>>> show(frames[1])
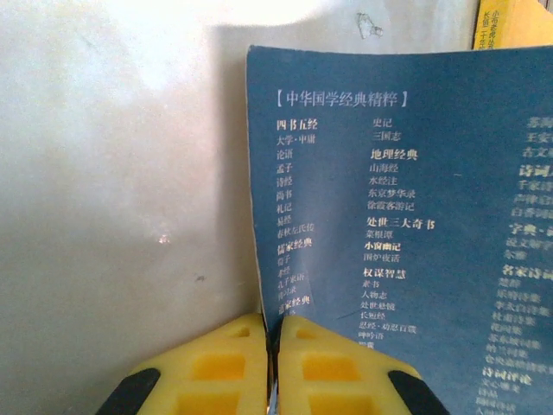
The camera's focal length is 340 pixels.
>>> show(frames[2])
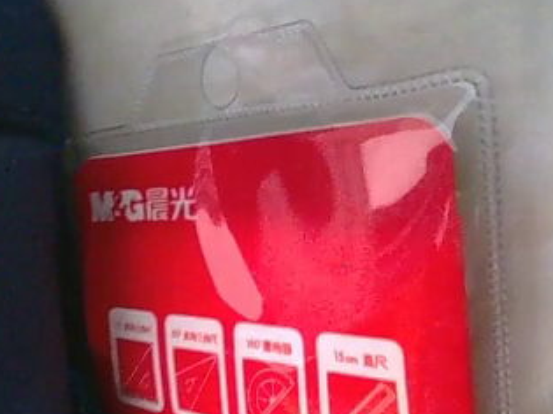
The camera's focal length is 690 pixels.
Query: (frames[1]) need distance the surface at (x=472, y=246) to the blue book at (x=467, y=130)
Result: around 32 mm
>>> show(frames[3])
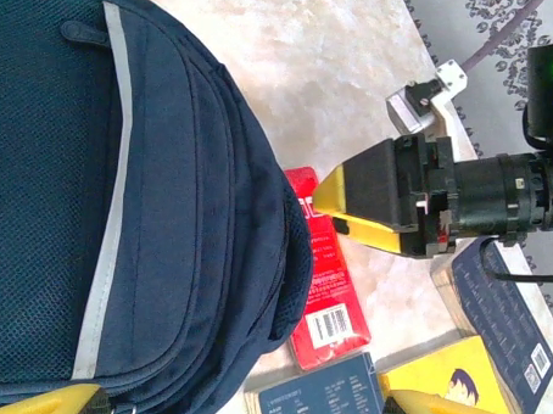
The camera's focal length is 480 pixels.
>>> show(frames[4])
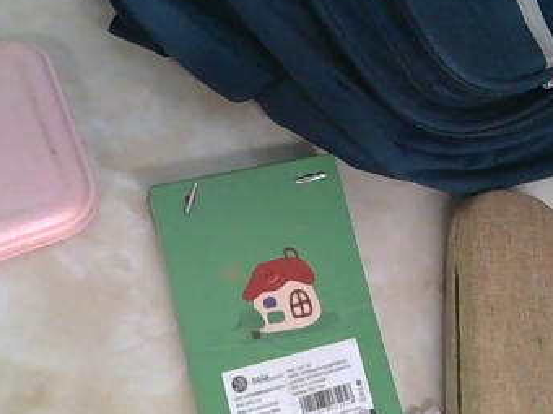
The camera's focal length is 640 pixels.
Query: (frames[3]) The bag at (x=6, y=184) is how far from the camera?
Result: around 228 mm
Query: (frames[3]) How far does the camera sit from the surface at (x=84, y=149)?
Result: around 260 mm
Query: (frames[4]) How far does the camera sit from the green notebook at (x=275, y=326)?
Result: around 289 mm
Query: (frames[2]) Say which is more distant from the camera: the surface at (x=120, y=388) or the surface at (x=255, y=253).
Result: the surface at (x=120, y=388)
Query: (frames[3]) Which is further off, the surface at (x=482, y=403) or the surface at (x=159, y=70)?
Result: the surface at (x=482, y=403)
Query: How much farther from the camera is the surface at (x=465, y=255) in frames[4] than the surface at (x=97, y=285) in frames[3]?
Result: 97 mm
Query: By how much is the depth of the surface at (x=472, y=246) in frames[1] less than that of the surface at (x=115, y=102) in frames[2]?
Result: 37 mm
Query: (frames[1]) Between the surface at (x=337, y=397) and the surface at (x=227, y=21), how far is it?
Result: around 76 mm
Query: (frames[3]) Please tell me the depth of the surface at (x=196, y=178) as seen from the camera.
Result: around 281 mm
